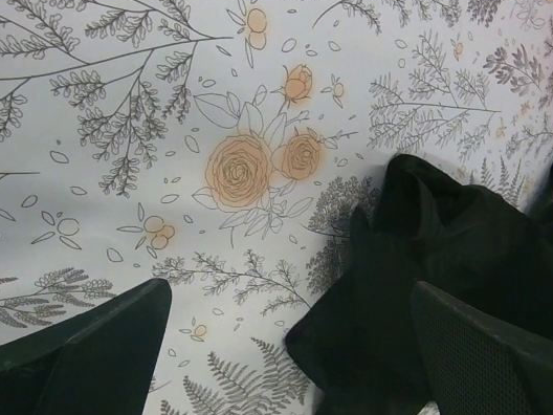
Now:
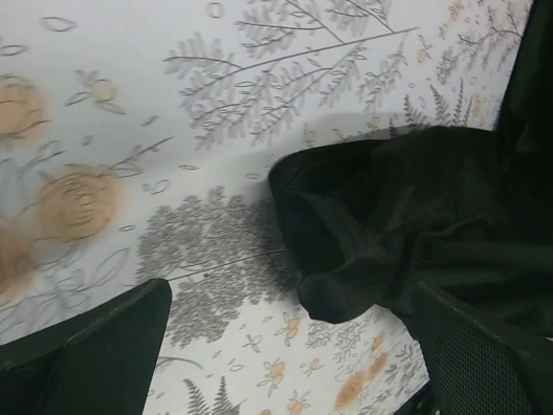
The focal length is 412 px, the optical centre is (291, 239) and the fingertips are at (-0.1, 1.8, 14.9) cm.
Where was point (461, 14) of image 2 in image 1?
[527, 111]
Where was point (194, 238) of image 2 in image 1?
[346, 208]
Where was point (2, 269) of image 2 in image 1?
[254, 181]
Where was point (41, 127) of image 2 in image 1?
[305, 100]
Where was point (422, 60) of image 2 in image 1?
[499, 135]
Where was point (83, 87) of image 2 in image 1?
[331, 84]
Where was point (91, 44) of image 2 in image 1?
[343, 62]
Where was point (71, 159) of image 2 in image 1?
[310, 125]
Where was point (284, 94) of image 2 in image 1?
[419, 128]
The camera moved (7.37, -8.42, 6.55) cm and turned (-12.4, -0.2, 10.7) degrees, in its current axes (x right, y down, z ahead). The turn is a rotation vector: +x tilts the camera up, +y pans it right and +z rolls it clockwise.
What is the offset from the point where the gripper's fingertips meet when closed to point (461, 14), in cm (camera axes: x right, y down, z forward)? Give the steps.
Match in image 1: (527, 111)
Lens distortion: small
Corrected for the turn = (527, 111) rotated by (12.4, 0.2, -10.7) degrees = (516, -44)
Parallax in y = -44 - 14 = -58 px
Pixels from centre = -44 - 239 = -283 px
Depth = (focal length * move down - pixels from centre * move ahead) / parallax = (412 * (-8.42) - (-283) * 6.55) / (-58) = (-3469.04 - (-1853.65)) / (-58) = -1615.39 / (-58) = 27.9 cm
Right of the camera ≈ 11.7 cm
Down from the camera ≈ -15.5 cm
Offset = (right, down, depth) - fingertips = (11.7, -15.5, 27.9) - (-0.1, 1.8, 14.9) = (11.8, -17.3, 13.0) cm
Is that point where the fingertips would close? no
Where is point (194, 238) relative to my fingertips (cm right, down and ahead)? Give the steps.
Match in image 1: (346, 208)
Lens distortion: small
Corrected for the turn = (346, 208) rotated by (12.4, 0.2, -10.7) degrees = (334, 105)
Parallax in x = 334 - 194 = 140 px
Pixels from centre = 334 - 291 = 43 px
Depth = (focal length * move right - pixels from centre * move ahead) / parallax = (412 * 7.37 - 43 * 6.55) / 140 = (3036.44 - 281.65) / 140 = 2754.79 / 140 = 19.7 cm
Right of the camera = (x - centre x) * depth / focal length = (194 - 291) * 19.7 / 412 = -4.6 cm
Down from the camera = (y - centre y) * depth / focal length = (238 - 239) * 19.7 / 412 = 0.0 cm
Offset = (right, down, depth) - fingertips = (-4.6, 0.0, 19.7) - (-0.1, 1.8, 14.9) = (-4.5, -1.8, 4.8) cm
Is that point where the fingertips would close? no
